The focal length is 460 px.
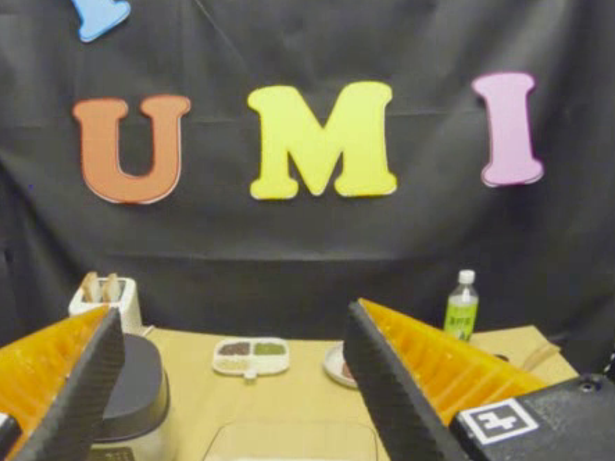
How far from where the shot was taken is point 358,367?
0.490ft

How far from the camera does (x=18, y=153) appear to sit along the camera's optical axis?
0.996m

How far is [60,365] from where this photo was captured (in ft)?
0.359

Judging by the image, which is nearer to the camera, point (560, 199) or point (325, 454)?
point (325, 454)

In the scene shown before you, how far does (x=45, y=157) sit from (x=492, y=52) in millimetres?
1233

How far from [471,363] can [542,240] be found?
1.098 meters

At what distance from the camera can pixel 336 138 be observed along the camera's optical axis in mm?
1063

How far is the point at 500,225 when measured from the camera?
3.465 feet

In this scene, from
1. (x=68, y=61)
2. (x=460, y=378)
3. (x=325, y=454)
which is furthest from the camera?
(x=68, y=61)

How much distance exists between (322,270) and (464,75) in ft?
2.140

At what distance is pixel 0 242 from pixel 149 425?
0.875 metres

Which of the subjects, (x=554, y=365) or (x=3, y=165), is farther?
(x=3, y=165)

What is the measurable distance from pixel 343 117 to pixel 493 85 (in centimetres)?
40.4

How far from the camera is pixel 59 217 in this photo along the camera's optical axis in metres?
1.034

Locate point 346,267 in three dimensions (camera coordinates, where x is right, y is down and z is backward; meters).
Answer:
(0.097, 0.105, -1.092)

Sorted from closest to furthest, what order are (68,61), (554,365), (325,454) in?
1. (325,454)
2. (554,365)
3. (68,61)

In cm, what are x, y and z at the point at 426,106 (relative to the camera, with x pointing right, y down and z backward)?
(30.7, -33.2, -103.5)

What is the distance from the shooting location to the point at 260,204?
1086 millimetres

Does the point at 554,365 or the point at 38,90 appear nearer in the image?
the point at 554,365

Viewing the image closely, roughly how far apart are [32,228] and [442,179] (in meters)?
1.101

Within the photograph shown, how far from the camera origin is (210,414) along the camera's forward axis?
2.377 ft

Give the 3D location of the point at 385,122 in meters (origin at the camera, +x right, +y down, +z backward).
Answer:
(0.198, -0.290, -1.050)

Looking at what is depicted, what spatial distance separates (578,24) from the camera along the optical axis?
934mm
